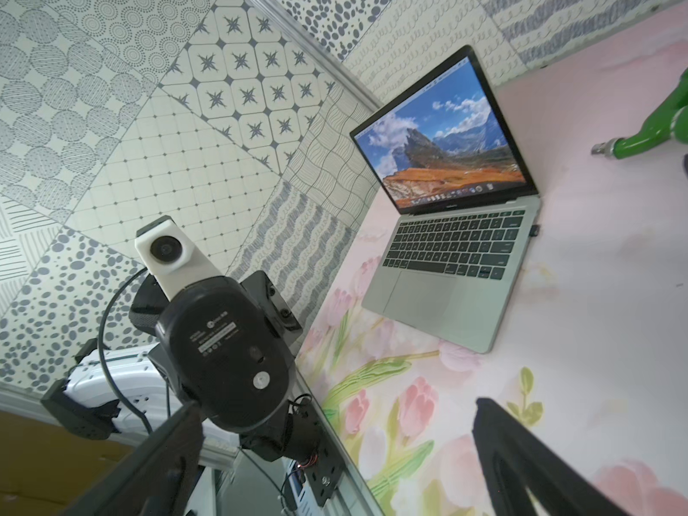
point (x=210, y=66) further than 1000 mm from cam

No.

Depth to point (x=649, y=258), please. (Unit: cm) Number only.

28.2

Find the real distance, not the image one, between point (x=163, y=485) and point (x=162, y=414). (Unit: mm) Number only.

467

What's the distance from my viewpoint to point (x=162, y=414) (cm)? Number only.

44.6

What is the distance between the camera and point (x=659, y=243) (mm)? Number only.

280

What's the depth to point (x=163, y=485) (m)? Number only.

0.078

